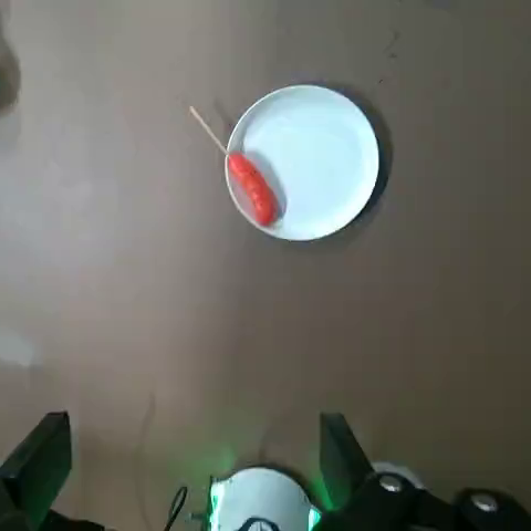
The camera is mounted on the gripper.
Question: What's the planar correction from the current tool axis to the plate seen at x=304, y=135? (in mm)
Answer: right by 109 mm and up by 173 mm

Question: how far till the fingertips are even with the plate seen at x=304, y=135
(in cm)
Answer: 39.3 cm

